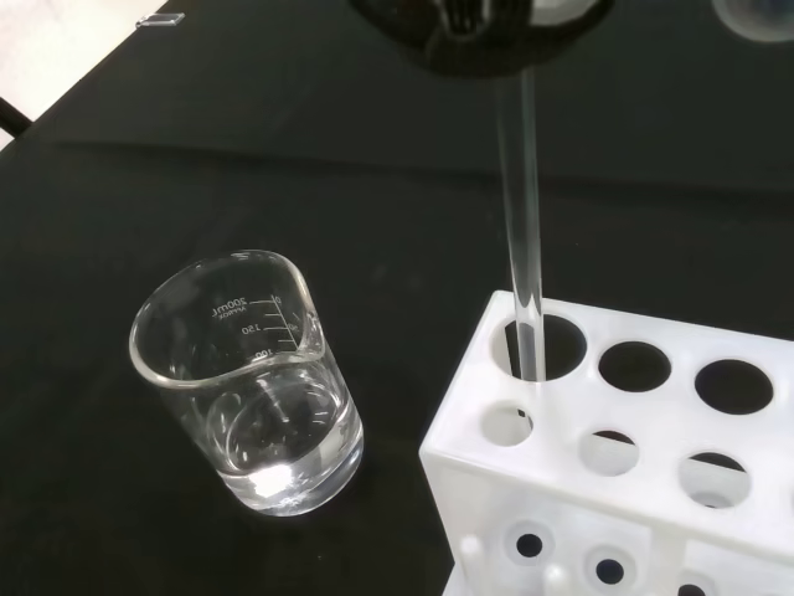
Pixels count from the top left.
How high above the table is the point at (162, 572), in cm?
0.0 cm
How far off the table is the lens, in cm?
28.6 cm
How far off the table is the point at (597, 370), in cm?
8.8 cm
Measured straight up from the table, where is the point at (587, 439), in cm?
8.7 cm
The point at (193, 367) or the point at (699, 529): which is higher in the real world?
The point at (699, 529)
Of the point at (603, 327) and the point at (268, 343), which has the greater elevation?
The point at (603, 327)
